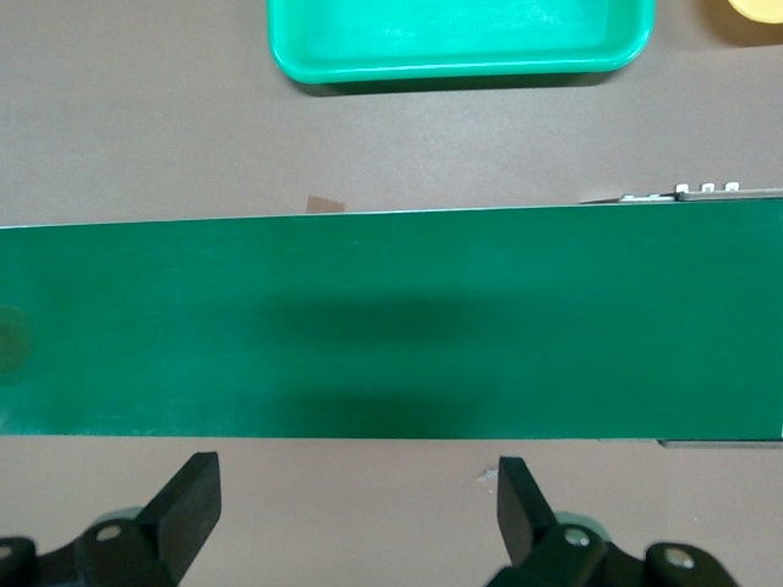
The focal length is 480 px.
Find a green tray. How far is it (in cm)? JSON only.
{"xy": [324, 42], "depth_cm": 34.2}
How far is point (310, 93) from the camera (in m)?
0.350
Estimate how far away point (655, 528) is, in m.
0.385
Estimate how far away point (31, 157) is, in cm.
37.8
